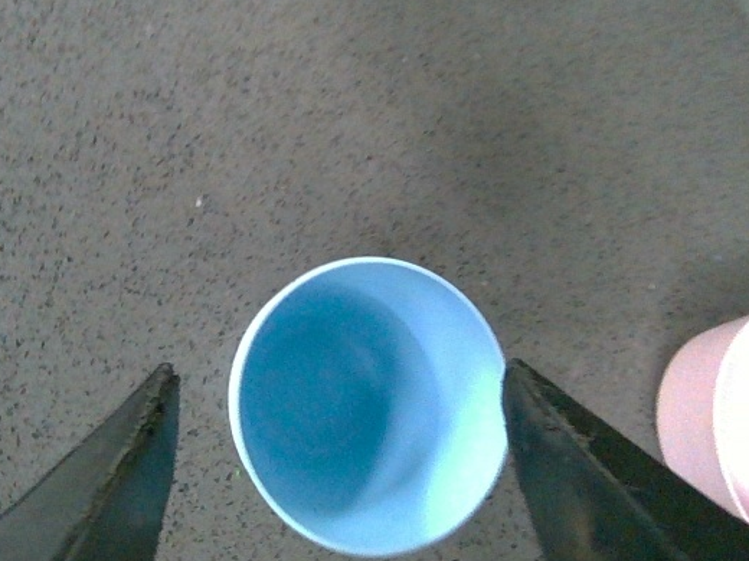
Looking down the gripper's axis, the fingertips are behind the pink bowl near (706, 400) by 9.9 centimeters.
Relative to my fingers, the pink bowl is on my right.
